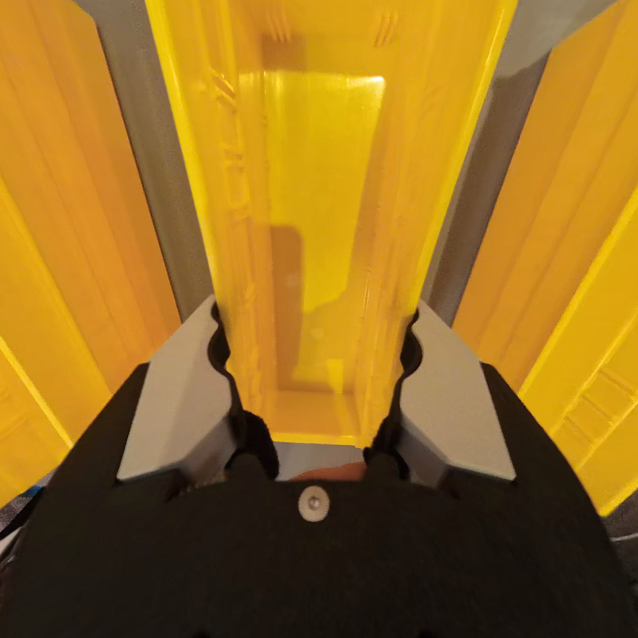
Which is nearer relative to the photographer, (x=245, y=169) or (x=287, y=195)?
(x=245, y=169)

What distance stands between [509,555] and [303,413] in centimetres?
20.9

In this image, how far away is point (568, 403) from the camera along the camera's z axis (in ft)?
0.691

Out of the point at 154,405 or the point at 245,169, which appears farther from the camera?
the point at 245,169

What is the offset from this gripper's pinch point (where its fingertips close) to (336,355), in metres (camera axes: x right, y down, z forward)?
(0.017, 0.048, 0.090)

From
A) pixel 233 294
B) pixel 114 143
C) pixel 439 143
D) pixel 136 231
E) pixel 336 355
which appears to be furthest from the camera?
pixel 336 355

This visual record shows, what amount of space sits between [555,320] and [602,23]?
13.1cm

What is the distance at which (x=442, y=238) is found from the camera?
20.0 centimetres

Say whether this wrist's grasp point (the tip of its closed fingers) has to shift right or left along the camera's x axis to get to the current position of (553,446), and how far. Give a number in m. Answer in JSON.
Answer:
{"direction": "right", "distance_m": 0.056}

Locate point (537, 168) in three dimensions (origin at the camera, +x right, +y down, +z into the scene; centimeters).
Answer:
(12.0, -8.3, 14.7)

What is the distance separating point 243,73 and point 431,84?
3.29 inches

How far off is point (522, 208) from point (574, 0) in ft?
0.345

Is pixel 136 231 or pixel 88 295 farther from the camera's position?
pixel 136 231

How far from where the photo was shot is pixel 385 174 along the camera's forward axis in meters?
0.164

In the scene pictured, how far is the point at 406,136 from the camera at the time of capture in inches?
5.09

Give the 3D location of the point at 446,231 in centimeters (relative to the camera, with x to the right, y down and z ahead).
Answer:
(9.4, -6.5, 19.8)

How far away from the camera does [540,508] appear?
2.06 inches

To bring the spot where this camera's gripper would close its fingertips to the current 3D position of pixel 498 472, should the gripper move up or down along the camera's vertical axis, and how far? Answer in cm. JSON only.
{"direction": "down", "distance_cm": 4.8}

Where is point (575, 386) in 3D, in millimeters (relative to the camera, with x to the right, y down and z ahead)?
(196, 52, 205)

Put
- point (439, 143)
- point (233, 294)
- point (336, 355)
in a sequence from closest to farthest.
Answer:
point (439, 143)
point (233, 294)
point (336, 355)

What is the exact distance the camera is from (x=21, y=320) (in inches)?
4.10

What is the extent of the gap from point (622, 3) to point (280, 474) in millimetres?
439

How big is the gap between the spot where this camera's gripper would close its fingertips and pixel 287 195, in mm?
76

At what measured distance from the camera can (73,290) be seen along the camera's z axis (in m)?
0.126

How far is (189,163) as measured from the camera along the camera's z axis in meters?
0.091

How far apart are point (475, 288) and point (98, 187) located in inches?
9.75

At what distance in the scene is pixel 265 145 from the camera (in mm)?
163
